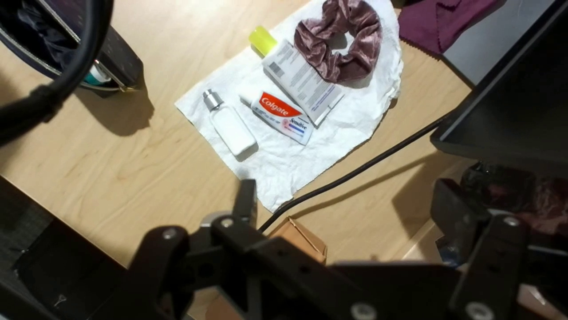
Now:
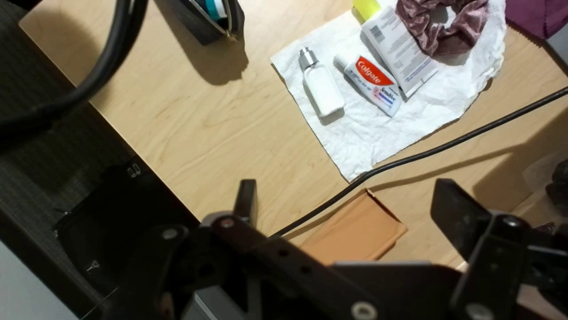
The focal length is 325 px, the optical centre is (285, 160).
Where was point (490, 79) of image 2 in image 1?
[392, 99]
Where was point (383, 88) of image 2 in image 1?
[292, 119]
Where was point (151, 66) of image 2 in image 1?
[53, 126]
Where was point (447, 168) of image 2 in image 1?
[365, 185]
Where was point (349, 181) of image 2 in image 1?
[272, 212]
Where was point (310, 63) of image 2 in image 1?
[215, 105]
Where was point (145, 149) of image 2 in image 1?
[61, 208]
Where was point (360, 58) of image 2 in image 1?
[263, 94]
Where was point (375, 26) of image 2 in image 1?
[273, 63]
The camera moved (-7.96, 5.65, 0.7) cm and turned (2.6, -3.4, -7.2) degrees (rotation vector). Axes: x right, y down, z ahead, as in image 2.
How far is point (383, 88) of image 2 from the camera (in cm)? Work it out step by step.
In image 1: (292, 119)
Lens distortion: small
Corrected for the turn = (292, 119) rotated by (-2.6, 3.4, 7.2) degrees = (315, 136)
Disparity in x = 315 - 383 = -68 px
Pixels from centre = 315 - 285 = 30 px
Depth = (focal length · move right - pixels from centre · move ahead) / disparity = (325 · (-7.96) - 30 · 0.7) / (-68) = (-2587 - 21) / (-68) = -2608 / (-68) = 38.4 cm
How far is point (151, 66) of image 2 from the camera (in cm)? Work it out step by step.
In image 1: (53, 126)
Lens distortion: small
Corrected for the turn = (53, 126) rotated by (-2.6, 3.4, 7.2) degrees = (87, 116)
Disparity in x = 87 - 151 = -64 px
Pixels from centre = 87 - 285 = -198 px
Depth = (focal length · move right - pixels from centre · move ahead) / disparity = (325 · (-7.96) - (-198) · 0.7) / (-64) = (-2587 - (-138.6)) / (-64) = -2448.4 / (-64) = 38.3 cm
